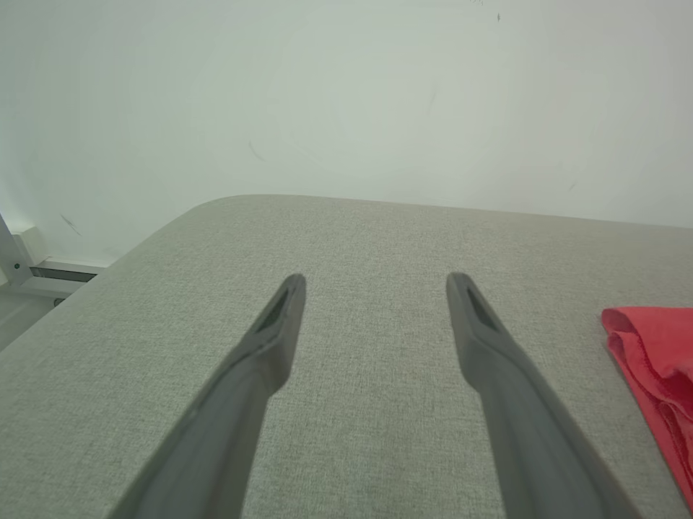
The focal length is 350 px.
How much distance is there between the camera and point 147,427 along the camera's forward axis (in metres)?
0.206

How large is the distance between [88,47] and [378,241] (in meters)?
0.683

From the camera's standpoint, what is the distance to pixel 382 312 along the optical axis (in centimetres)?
28.2

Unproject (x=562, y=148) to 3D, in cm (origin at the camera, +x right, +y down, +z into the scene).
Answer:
(37.7, -19.6, 58.3)

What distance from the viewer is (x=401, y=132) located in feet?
2.051

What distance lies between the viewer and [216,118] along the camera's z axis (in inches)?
26.63

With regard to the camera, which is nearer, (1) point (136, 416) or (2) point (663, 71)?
(1) point (136, 416)

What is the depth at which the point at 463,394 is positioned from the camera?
21.9 centimetres

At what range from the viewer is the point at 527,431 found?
0.062 metres

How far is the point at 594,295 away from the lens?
0.291 metres

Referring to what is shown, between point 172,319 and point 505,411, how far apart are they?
0.918 feet

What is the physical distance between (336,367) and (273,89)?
557 millimetres

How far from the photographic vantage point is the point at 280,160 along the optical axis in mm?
690

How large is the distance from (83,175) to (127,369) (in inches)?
28.79

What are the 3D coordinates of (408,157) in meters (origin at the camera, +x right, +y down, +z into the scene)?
(0.115, -0.188, 0.643)

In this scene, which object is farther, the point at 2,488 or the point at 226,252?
the point at 226,252

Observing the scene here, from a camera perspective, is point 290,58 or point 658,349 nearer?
point 658,349

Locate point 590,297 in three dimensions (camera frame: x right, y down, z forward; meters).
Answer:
(0.217, 0.033, 0.289)

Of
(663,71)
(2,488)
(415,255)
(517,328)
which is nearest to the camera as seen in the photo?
(2,488)

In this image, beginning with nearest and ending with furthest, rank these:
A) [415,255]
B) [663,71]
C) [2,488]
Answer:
1. [2,488]
2. [415,255]
3. [663,71]

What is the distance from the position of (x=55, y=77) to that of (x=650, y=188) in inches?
44.66

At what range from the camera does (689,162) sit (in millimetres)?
550
